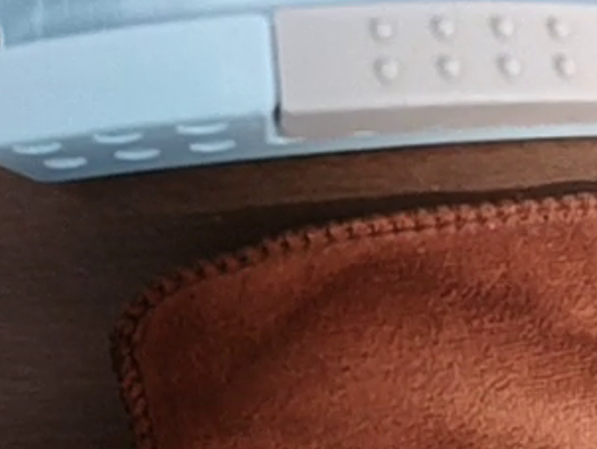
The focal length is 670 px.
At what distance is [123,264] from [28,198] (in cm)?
2.9

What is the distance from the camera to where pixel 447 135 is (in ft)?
0.460

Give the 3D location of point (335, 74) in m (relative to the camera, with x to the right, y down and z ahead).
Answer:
(0.004, -0.015, 0.064)

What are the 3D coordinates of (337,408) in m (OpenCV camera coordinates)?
(0.009, 0.041, 0.144)

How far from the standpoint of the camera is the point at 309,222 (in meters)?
0.149

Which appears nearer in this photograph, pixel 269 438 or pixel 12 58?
pixel 12 58

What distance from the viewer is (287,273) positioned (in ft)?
0.479

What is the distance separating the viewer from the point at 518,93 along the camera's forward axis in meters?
0.064

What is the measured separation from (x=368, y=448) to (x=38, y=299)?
0.275 feet

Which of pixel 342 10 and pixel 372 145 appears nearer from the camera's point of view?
pixel 342 10

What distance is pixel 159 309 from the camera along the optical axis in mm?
144

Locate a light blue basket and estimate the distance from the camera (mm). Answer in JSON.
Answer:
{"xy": [246, 64], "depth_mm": 64}

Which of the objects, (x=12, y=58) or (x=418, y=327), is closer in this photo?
(x=12, y=58)

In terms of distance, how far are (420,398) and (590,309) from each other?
46 millimetres

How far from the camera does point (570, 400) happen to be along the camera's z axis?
0.144m

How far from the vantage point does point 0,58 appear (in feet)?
0.210

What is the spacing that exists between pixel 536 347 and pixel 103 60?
0.389 feet

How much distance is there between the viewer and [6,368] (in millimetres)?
145
